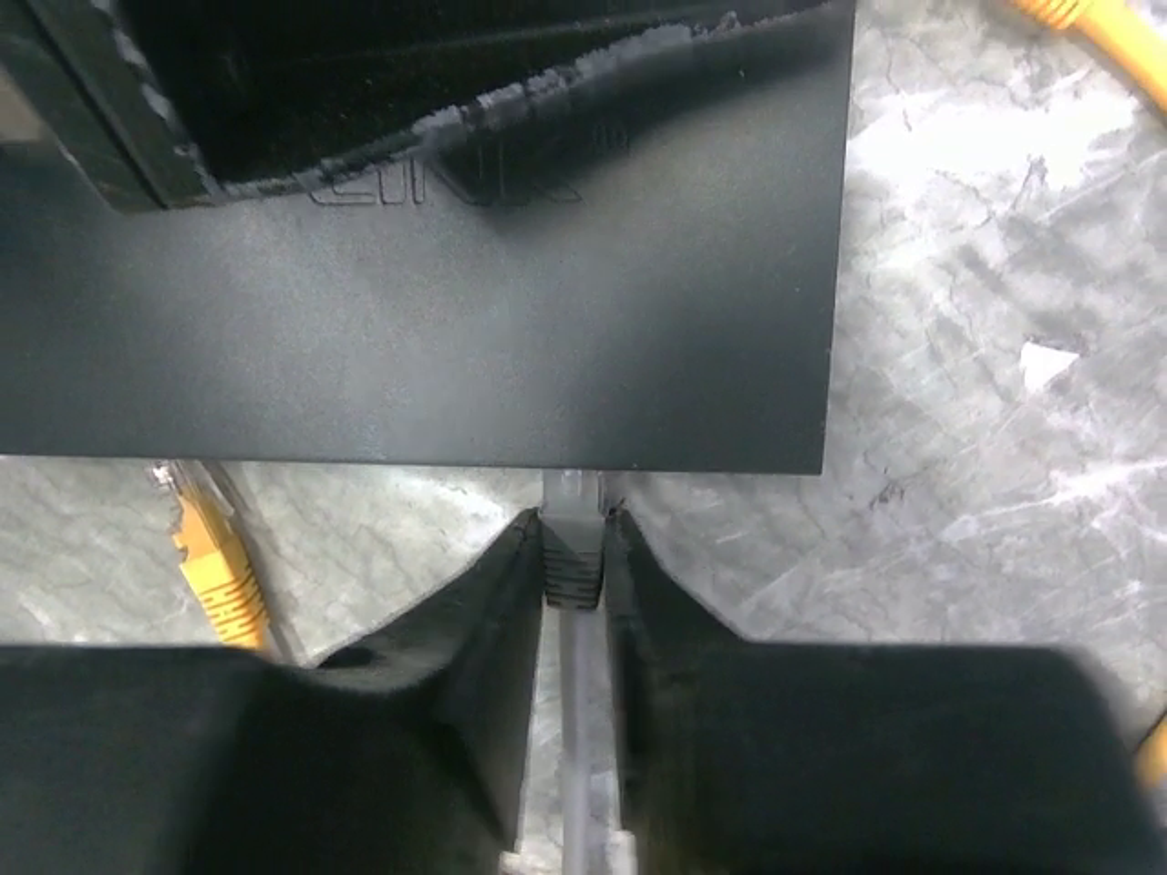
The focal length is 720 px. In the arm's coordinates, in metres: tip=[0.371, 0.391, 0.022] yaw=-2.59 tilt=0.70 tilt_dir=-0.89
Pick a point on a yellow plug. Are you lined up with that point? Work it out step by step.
Yellow plug: at (216, 566)
Spot straight below the gripper: (571, 522)
Error right in the image: about -0.075 m
Error up in the image: about -0.010 m
Image right, in the arm's axes = (cos(yaw), sin(yaw)) = (cos(-2.59), sin(-2.59)) = (-0.852, -0.524)
Image up, in the arm's axes = (-sin(yaw), cos(yaw)) = (0.524, -0.852)
Move = error right * image right + error up * image up = -0.075 * (-0.852, -0.524) + (-0.010) * (0.524, -0.852) = (0.059, 0.048) m
Target = tip + move = (0.371, 0.391) + (0.059, 0.048) = (0.430, 0.439) m
Length of the move = sqrt(0.059^2 + 0.048^2) = 0.076 m
Lined up (within 0.02 m)? 0.076 >= 0.02, so no
